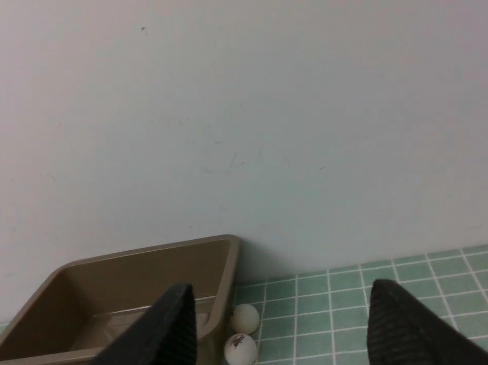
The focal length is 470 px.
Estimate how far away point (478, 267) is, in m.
0.635
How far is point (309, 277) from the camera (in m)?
0.710
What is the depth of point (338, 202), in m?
0.669
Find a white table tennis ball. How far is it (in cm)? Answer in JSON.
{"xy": [240, 345], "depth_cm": 55.8}
